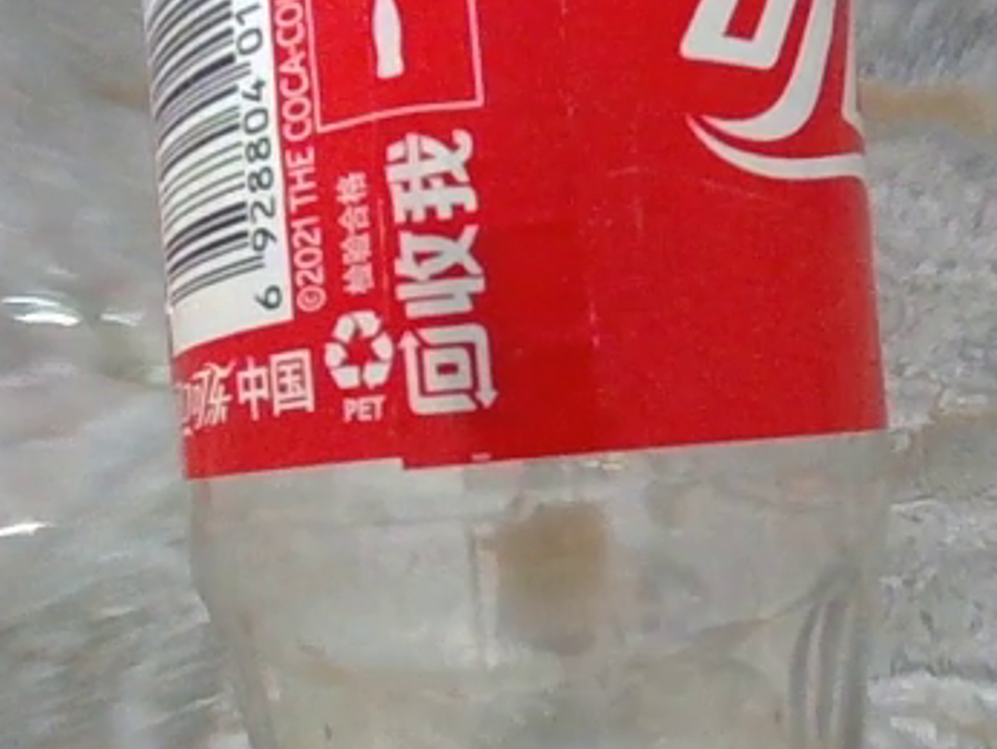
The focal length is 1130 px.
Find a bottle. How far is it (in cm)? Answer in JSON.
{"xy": [514, 211], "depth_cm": 7.1}
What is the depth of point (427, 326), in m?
0.072
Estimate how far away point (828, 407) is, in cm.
8.0
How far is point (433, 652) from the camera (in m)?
0.074
